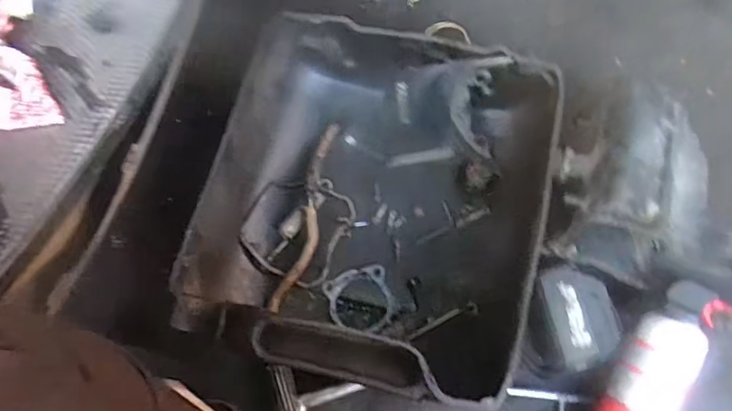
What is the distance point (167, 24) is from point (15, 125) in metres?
0.16

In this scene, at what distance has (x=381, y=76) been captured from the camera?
2.363ft

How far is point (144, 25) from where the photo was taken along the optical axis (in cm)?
50.8

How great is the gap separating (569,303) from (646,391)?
0.393ft

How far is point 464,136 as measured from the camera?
0.70 metres

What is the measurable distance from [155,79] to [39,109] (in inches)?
3.88

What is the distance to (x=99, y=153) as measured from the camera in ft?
1.47

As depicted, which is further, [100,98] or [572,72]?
[572,72]

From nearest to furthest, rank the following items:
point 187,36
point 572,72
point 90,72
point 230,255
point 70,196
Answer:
point 70,196, point 90,72, point 187,36, point 230,255, point 572,72

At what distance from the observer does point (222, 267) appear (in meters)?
0.64

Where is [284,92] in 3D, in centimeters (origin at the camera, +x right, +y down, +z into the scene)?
(-10.4, -14.5, 68.3)

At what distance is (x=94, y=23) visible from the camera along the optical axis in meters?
0.51

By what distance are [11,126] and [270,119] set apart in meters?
0.29

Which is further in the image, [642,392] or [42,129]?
[642,392]

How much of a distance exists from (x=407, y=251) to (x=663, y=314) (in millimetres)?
299

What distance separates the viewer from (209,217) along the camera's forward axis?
1.958 feet

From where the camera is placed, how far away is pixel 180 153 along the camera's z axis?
72.0 centimetres

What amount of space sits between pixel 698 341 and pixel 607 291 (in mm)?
103

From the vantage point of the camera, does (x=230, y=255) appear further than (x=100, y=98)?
Yes

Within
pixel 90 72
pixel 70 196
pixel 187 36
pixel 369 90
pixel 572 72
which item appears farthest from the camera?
pixel 572 72

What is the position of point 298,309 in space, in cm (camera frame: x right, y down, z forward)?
(-8.4, 13.0, 66.4)

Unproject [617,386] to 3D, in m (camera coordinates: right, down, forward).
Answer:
(0.278, 0.200, 0.579)

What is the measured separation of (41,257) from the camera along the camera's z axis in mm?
407
